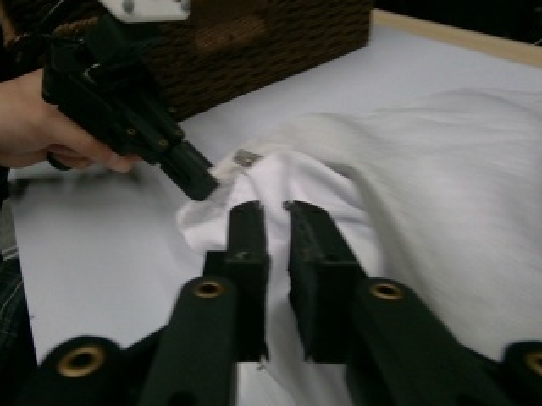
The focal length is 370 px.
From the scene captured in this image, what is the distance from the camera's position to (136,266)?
25.2 centimetres

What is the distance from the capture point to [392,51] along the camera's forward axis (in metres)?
0.46

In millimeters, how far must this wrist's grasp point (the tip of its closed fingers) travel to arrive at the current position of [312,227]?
26

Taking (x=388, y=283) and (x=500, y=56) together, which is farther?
(x=500, y=56)

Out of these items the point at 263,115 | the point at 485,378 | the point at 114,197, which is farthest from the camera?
the point at 263,115

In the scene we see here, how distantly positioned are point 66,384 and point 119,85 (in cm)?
22.9

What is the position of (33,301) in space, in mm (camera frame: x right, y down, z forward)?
(-163, 68, 238)

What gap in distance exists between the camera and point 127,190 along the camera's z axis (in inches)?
12.35

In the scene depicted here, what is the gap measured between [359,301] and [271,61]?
1.275 ft

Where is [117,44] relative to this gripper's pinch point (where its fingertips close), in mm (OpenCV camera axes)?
(-88, -99, 94)

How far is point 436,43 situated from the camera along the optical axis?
46.3 centimetres

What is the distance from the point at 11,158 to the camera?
0.27 metres

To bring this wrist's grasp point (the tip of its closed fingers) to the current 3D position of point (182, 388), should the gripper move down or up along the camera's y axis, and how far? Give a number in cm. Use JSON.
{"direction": "down", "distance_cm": 1.8}

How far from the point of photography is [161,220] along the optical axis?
283 mm

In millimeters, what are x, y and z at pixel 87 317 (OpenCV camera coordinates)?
(-118, 74, 226)

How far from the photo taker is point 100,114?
9.05 inches

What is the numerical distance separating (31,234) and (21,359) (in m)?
0.11

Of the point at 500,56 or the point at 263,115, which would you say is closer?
the point at 263,115

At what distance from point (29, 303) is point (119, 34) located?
0.612 feet

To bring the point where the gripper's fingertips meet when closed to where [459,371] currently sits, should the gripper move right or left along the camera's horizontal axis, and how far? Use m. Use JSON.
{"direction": "right", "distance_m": 0.027}

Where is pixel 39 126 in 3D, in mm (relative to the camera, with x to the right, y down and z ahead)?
(-159, -53, 240)

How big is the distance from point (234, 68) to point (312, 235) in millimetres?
346

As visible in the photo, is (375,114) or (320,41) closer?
(375,114)

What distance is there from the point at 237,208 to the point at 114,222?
0.21 metres

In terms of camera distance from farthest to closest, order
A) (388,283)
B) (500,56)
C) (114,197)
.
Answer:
(500,56)
(114,197)
(388,283)

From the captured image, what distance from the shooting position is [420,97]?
1.197 feet

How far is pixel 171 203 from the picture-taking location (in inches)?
11.64
